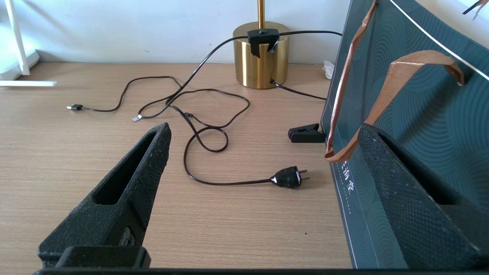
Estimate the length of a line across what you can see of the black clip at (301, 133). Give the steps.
Real size ≈ 6.2 cm
Endpoints: (288, 133), (323, 133)
Size in the image = 323 − 288 = 35 px
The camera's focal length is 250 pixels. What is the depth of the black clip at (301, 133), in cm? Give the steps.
Distance = focal length × real size / size in the image = 250 × 6.2 / 35 = 44.3 cm
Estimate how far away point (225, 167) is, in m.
0.406
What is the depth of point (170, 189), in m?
0.377
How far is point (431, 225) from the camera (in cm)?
7.4
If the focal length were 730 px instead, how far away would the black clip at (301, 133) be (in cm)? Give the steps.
Distance = focal length × real size / size in the image = 730 × 6.2 / 35 = 129.3 cm
